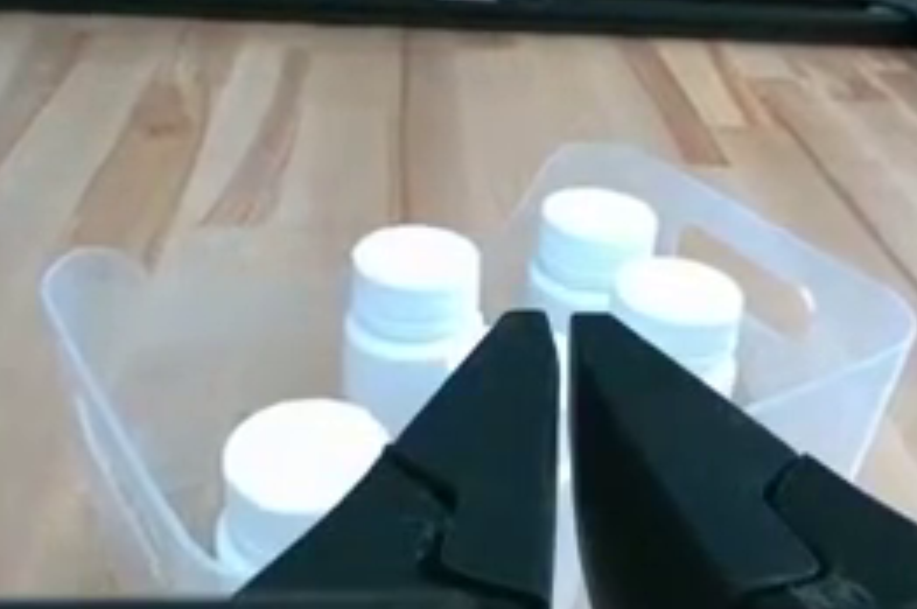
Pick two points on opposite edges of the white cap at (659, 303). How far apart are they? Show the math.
True size ≈ 3.4 cm
Edges: (613, 288), (736, 329)
Size in the image = √((736 − 613)² + (329 − 288)²) = 130 px
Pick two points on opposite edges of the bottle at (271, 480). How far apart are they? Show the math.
True size ≈ 3.9 cm
Edges: (214, 538), (347, 404)
Size in the image = √((347 − 214)² + (538 − 404)²) = 189 px
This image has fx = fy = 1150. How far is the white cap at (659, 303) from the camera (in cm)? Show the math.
Distance from the camera = focal length × true size / size in the image = 1150 × 3.4 / 130 = 30.1 cm
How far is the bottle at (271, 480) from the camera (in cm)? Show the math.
Distance from the camera = focal length × true size / size in the image = 1150 × 3.9 / 189 = 23.7 cm
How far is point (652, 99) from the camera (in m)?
0.661
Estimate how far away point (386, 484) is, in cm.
7.1
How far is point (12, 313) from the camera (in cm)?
41.7
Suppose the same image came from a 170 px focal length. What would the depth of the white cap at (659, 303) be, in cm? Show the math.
Distance from the camera = focal length × true size / size in the image = 170 × 3.4 / 130 = 4.4 cm
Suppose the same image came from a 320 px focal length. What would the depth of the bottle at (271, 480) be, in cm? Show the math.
Distance from the camera = focal length × true size / size in the image = 320 × 3.9 / 189 = 6.6 cm
